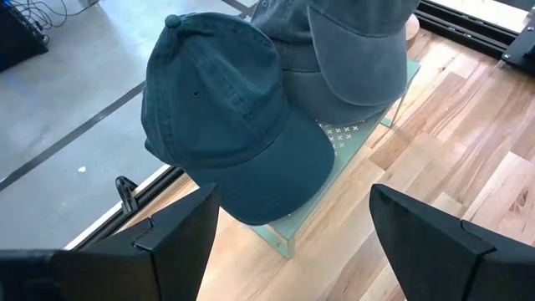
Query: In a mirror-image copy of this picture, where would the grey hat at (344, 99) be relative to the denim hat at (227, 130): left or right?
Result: left
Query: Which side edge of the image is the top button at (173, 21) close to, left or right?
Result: left
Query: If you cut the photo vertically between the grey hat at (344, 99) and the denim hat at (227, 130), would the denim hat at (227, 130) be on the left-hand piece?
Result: yes
